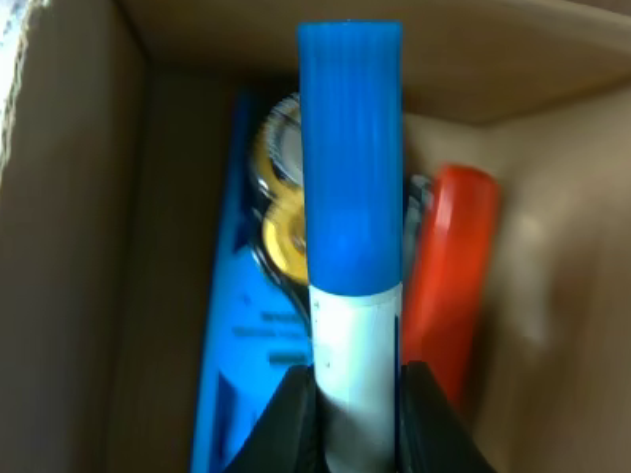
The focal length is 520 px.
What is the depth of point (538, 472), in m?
0.15
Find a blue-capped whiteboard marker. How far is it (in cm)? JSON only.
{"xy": [351, 80], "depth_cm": 7.1}
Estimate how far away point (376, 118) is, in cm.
7.3
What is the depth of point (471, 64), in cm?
13.8
